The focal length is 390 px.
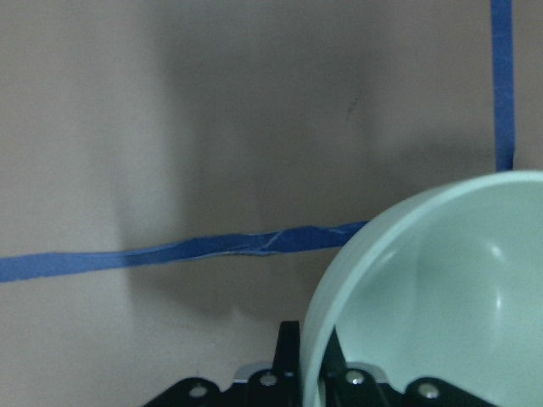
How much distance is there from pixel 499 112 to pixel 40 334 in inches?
8.67

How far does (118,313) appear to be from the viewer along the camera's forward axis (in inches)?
6.52

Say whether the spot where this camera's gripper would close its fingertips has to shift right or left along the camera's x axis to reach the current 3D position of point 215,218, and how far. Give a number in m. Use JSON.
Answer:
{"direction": "left", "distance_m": 0.037}

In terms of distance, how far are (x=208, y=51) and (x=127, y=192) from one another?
0.065 m

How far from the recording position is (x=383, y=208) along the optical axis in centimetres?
17.4

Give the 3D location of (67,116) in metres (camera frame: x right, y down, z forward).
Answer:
(-0.081, -0.035, 0.154)

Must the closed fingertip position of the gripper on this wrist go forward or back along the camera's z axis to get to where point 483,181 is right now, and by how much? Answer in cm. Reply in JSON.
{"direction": "back", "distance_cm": 3.5}

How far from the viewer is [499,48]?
172 mm

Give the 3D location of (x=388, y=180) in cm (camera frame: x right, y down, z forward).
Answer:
(5.0, -1.1, 17.3)

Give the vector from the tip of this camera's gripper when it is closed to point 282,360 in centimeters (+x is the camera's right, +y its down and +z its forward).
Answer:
(-1.0, -0.8, -3.5)

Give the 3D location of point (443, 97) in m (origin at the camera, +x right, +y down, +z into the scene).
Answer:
(0.074, -0.047, 0.172)

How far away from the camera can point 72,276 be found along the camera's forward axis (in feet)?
0.530

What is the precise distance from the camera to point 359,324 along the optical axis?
0.549 ft

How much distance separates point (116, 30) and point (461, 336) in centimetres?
19.0

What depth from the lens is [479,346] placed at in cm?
17.0

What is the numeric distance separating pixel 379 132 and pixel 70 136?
4.98 inches

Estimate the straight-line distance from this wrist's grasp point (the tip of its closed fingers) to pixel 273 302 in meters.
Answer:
0.023

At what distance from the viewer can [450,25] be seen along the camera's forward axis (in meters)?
0.168

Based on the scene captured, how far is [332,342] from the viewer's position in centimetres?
13.4

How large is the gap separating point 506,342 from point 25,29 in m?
0.231

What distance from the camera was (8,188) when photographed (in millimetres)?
154

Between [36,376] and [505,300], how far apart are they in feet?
0.661
